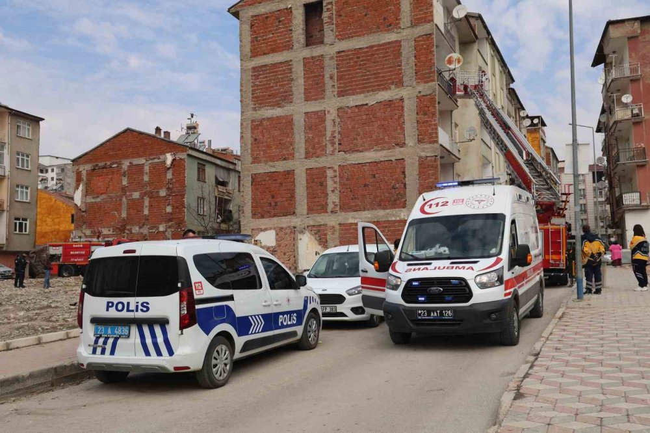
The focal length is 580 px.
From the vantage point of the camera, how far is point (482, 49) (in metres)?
41.8

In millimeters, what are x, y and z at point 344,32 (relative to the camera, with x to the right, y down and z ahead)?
(943, -9028, 28609)

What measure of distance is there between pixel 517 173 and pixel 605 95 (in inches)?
1625

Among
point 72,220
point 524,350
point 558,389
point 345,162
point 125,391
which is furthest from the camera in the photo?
point 72,220

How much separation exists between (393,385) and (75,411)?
3688mm

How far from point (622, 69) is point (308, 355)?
47.8 m

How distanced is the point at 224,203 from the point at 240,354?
4640 cm

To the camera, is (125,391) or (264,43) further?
(264,43)

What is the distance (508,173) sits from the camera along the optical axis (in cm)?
2598

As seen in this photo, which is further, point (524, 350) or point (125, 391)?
point (524, 350)

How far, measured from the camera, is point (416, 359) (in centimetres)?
872

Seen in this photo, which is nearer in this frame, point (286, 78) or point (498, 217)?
point (498, 217)

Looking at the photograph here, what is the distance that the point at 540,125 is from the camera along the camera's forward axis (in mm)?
68750

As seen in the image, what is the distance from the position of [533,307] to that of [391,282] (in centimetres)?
469

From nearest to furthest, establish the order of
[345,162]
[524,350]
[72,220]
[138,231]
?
[524,350] → [345,162] → [138,231] → [72,220]

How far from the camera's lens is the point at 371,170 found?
90.5 feet

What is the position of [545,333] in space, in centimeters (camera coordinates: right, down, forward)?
(373, 198, 987)

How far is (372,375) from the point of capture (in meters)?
7.73

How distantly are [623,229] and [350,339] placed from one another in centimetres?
4510

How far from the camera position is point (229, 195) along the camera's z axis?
53562 millimetres

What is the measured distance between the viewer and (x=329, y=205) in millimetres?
28312

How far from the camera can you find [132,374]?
337 inches

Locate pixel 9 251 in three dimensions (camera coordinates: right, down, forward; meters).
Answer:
(-27.81, 3.06, 51.28)
